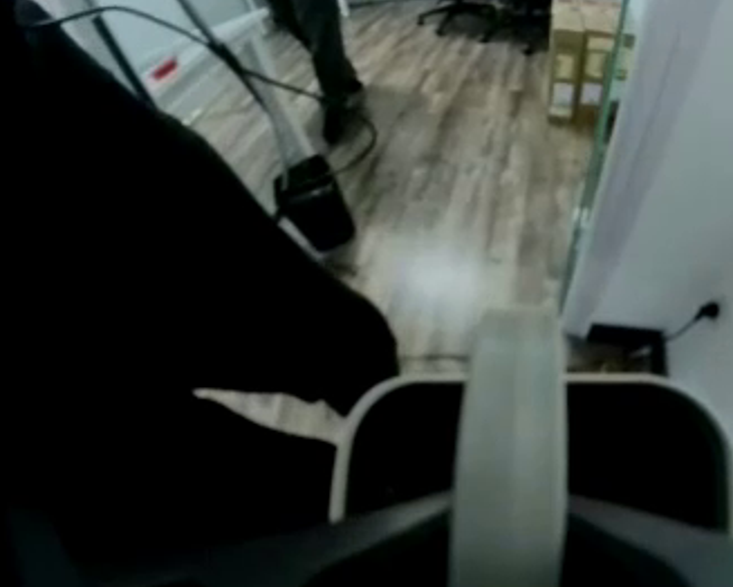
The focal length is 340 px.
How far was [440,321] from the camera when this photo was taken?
3.246 feet

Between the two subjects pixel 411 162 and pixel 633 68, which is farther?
pixel 411 162

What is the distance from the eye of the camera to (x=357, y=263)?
122.8 cm

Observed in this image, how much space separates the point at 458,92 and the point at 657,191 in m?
1.576

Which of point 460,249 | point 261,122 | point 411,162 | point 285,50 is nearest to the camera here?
point 460,249

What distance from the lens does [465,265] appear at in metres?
1.061

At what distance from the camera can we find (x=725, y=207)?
0.313m

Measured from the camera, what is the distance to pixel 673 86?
0.253m

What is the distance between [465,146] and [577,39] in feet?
2.115

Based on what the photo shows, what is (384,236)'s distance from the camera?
4.099 feet

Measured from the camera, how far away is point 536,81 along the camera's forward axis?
1.536m

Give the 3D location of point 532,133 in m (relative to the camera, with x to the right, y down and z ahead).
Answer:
(0.677, -0.734, 1.307)

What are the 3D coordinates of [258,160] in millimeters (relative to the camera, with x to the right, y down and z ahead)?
(-610, -717, 1910)

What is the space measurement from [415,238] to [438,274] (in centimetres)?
18.2

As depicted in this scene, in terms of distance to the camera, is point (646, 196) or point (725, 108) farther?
point (646, 196)

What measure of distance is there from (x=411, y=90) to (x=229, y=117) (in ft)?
4.482

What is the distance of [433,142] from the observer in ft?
4.812

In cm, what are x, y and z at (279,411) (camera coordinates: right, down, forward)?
(-27.7, 34.7, 104.2)

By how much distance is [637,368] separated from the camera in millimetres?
683

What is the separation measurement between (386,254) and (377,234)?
108 mm

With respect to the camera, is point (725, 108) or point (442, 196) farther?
point (442, 196)

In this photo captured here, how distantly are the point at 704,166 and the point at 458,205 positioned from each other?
36.68 inches

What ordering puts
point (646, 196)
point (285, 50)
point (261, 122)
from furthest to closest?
point (285, 50) > point (261, 122) > point (646, 196)
